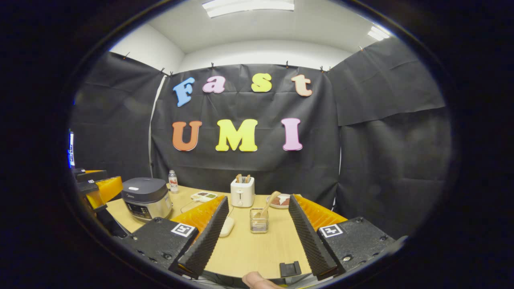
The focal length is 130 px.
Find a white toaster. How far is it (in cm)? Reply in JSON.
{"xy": [241, 189], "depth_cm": 67.9}
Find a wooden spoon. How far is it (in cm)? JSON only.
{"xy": [261, 215], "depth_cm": 45.0}
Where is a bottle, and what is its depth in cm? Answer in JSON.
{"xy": [172, 177], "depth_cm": 72.6}
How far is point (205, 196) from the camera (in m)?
0.785
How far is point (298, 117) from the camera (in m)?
1.071
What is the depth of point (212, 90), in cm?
110.6
